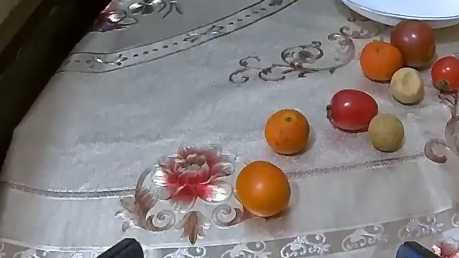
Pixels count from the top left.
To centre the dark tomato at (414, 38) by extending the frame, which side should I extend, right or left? right
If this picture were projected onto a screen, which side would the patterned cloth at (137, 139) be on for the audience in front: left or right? left
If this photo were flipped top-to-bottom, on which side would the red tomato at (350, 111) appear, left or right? right
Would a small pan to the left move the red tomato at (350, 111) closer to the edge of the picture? yes
